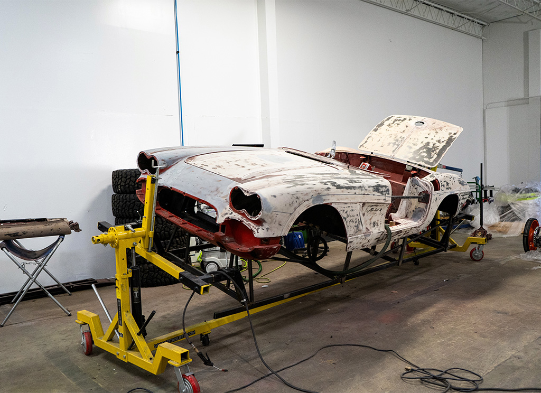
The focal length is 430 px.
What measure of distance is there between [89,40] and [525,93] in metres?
11.4

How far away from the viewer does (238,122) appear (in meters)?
7.06

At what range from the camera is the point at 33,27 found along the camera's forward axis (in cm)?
509

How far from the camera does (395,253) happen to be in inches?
245

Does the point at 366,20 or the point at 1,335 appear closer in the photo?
the point at 1,335

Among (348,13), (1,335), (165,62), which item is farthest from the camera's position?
(348,13)

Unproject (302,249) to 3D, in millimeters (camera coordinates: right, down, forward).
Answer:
(496, 802, 6543)

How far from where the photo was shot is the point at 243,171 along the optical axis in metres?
2.96

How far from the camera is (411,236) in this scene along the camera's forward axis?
4.92m

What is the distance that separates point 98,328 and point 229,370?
1.06 m

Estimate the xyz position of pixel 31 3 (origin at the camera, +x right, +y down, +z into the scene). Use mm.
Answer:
(-2823, -2285, 5074)

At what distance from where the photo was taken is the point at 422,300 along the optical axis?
4.31 m

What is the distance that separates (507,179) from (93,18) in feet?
38.1

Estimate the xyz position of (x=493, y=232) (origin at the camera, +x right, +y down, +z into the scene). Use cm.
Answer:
(422, 68, 810)

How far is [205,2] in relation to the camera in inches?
262

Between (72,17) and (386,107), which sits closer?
(72,17)

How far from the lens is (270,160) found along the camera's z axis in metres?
3.29

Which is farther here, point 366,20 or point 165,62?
point 366,20

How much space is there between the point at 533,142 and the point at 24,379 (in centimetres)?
1285

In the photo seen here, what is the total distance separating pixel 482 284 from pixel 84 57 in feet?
18.0

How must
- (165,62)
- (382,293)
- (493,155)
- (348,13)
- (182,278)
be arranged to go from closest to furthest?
(182,278) → (382,293) → (165,62) → (348,13) → (493,155)

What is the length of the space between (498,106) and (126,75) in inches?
426

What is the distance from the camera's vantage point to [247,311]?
3002 millimetres
